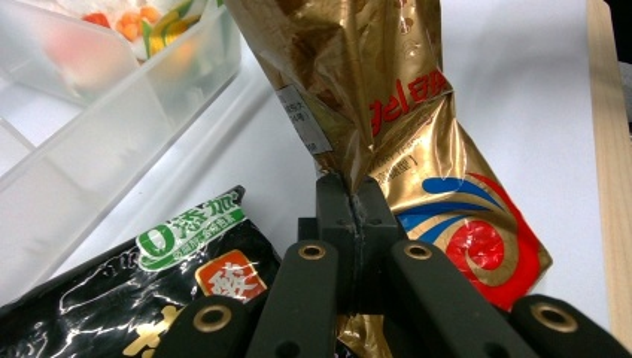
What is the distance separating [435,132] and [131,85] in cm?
12.1

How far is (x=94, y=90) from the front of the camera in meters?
0.166

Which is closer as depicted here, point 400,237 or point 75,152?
point 400,237

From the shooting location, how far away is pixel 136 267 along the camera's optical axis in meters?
0.103

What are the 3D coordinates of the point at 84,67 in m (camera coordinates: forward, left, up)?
(0.155, 0.112, 0.054)

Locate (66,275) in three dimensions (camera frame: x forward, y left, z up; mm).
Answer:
(99, 77, -30)

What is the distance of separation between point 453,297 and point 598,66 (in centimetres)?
30.4

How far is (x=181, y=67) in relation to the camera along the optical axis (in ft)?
0.519

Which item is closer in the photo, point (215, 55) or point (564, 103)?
point (215, 55)

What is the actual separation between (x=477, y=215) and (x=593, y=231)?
106mm

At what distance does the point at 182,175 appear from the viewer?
0.168 m

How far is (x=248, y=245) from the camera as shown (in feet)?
0.375

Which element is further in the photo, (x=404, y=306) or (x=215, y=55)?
(x=215, y=55)

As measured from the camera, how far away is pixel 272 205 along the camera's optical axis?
0.526ft

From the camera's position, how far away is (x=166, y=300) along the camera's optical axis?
0.321 feet

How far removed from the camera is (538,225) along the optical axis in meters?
0.159

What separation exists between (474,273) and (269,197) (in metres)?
0.100
